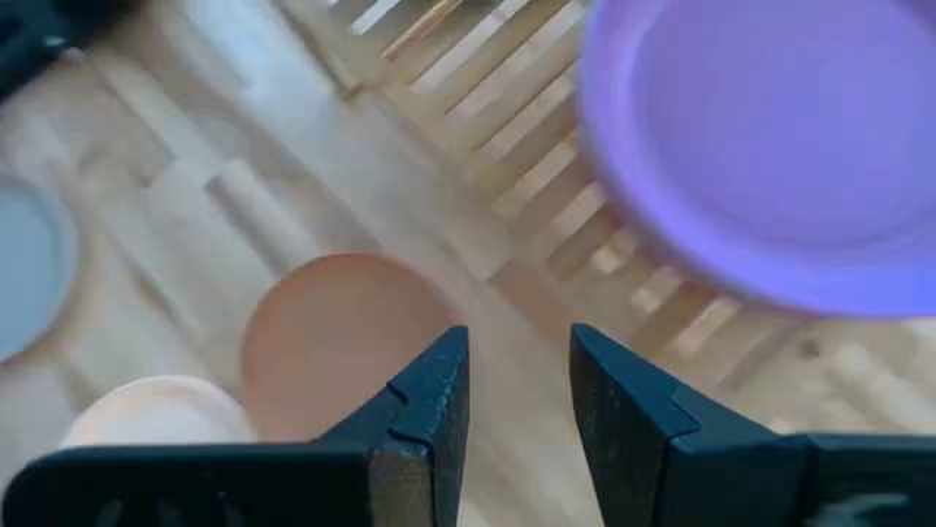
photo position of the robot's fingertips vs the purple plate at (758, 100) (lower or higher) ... lower
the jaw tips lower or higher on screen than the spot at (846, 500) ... higher
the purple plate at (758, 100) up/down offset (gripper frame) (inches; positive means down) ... -2.0
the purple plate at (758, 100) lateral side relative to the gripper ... right
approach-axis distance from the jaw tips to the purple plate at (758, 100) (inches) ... 5.0
